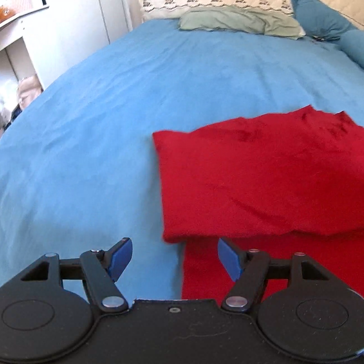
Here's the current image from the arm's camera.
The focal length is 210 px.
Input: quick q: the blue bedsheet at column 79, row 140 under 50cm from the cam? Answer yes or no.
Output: yes
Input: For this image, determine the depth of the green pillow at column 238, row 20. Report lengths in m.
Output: Around 0.757m.
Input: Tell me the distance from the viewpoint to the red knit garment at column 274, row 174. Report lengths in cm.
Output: Somewhere near 20.5cm.
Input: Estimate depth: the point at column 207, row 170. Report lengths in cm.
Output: That's 20.9cm.
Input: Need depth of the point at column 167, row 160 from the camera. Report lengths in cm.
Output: 21.8cm or so.
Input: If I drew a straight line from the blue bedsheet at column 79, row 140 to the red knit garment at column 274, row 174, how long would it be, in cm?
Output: It's about 26.4cm.
